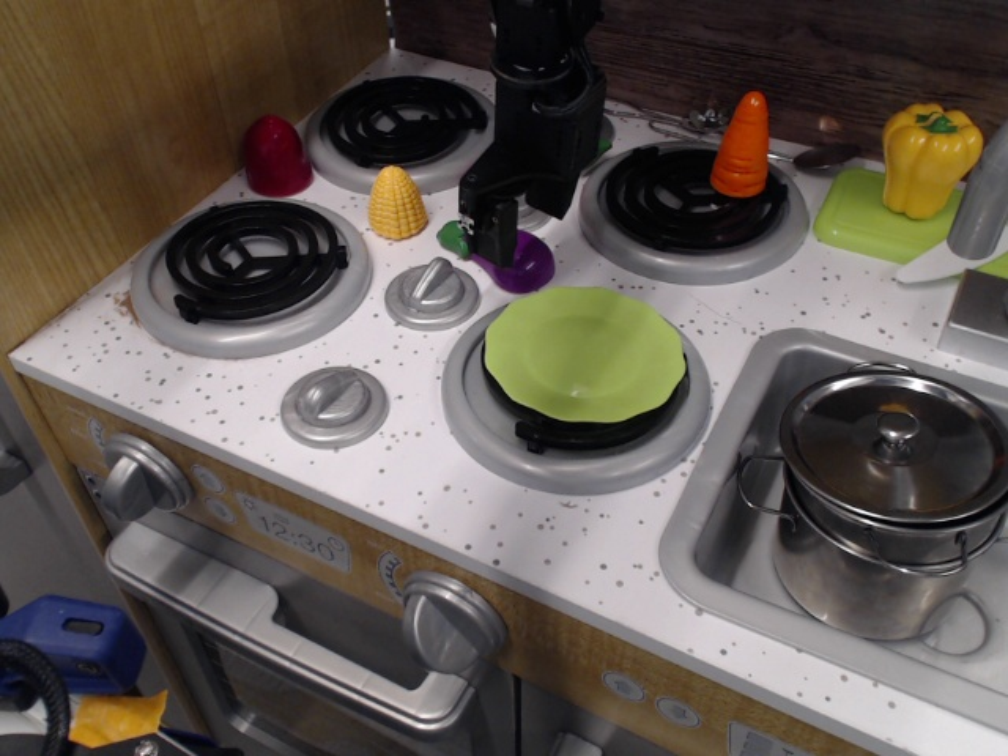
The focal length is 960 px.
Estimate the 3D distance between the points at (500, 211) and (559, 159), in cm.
3.9
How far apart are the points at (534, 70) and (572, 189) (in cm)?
10.2
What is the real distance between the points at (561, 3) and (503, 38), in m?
0.032
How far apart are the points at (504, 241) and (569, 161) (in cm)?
5.5
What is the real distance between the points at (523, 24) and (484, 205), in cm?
9.0
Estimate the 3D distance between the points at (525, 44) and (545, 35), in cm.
1.2
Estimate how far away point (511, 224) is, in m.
0.487
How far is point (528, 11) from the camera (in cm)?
42.3
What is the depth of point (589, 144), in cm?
46.9
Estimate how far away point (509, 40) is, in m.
0.438
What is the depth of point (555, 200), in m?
0.542
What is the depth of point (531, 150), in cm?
47.1
